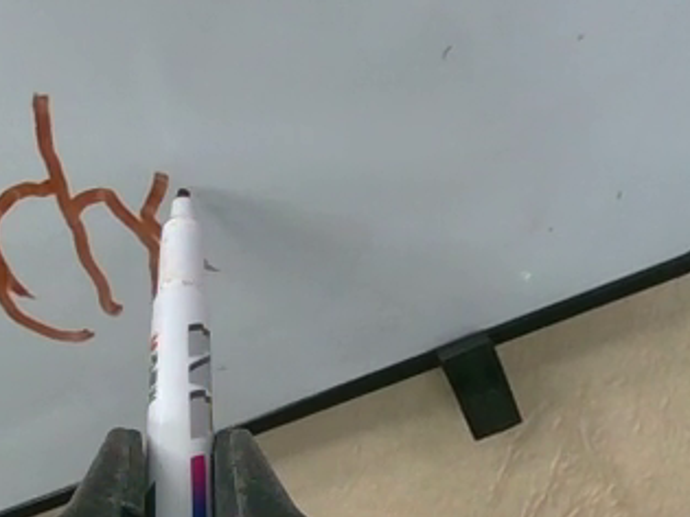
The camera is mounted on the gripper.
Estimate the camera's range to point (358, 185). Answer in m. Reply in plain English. The distance from the camera to point (358, 185) is 0.202 m.
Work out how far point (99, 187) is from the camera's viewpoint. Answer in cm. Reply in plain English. From the viewpoint of this photo, point (99, 187) is 19.0 cm away.
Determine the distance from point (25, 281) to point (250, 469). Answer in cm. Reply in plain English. Measured in 3D, the distance from point (25, 281) to point (250, 469) is 9.9 cm.
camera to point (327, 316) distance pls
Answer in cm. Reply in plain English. Point (327, 316) sits 22.1 cm from the camera.
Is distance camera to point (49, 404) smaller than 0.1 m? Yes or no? no
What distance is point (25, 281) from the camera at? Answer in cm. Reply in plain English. From the viewpoint of this photo, point (25, 281) is 20.0 cm away.
